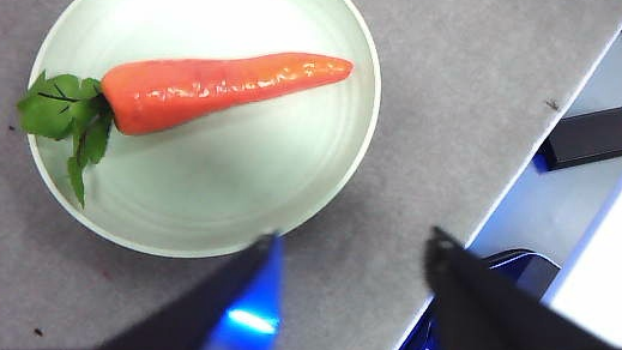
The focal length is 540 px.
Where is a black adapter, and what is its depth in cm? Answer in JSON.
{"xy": [597, 136], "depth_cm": 114.2}
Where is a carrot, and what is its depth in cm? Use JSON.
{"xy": [155, 94], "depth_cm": 29.4}
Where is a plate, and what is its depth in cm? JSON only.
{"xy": [192, 189], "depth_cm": 31.6}
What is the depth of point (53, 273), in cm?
29.9
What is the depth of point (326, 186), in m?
0.30
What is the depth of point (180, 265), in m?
0.30
